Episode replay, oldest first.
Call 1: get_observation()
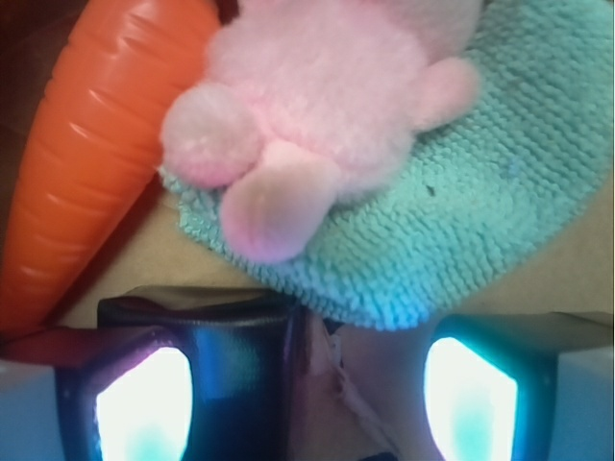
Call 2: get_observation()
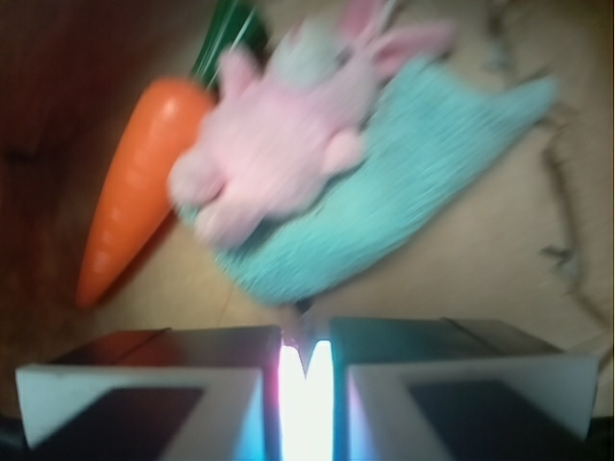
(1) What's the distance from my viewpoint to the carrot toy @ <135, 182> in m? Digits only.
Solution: 0.107
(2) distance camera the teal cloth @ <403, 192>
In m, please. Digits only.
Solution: 0.094
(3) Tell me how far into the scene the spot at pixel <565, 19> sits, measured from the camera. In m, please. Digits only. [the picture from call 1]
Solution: 0.052
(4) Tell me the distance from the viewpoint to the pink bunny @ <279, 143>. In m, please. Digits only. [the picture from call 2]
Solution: 0.094
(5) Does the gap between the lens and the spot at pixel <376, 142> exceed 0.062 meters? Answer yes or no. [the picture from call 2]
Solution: yes
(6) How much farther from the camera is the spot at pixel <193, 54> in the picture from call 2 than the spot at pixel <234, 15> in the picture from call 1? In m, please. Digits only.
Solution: 0.063
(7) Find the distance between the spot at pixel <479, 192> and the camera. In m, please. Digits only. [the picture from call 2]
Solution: 0.113
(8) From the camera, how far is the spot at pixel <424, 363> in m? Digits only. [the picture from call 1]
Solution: 0.088
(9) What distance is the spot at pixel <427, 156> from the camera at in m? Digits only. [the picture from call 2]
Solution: 0.091
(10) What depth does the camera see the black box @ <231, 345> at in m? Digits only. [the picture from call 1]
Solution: 0.070
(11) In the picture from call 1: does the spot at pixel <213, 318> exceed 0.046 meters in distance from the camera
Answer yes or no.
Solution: yes
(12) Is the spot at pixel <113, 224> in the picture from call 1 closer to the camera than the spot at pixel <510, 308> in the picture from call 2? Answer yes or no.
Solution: yes
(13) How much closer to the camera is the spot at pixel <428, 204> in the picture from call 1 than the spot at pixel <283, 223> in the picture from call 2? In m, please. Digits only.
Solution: 0.036
